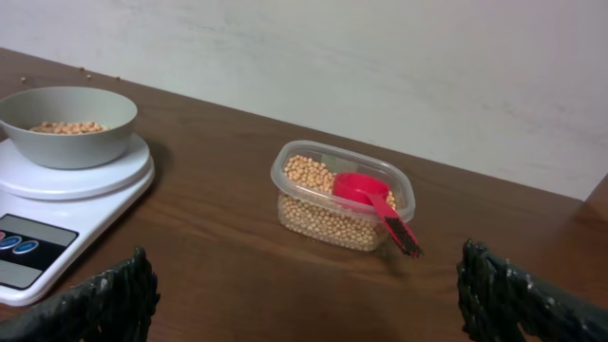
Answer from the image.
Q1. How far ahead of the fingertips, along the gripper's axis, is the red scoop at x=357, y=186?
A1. Approx. 24.4 cm.

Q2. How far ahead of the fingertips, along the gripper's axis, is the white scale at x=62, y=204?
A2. Approx. 17.4 cm.

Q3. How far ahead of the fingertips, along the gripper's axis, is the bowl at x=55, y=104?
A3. Approx. 27.0 cm.

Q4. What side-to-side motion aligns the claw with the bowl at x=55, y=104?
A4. Best guess: 27.9 cm to the left.

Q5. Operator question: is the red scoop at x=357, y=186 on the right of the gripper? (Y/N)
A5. Y

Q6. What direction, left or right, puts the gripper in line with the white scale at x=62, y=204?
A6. That's left.

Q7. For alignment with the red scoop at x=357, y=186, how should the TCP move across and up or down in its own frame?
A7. In the gripper frame, pointing the fingers straight at the red scoop at x=357, y=186 calls for a shift of 6.4 cm to the right and 9.5 cm down.

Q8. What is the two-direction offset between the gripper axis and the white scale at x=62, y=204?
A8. It's 22.6 cm to the left and 7.8 cm down.

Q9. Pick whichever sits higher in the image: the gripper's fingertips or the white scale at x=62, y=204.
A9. The white scale at x=62, y=204 is higher in the image.

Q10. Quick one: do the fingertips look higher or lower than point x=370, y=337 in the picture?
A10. The fingertips are higher in the picture.

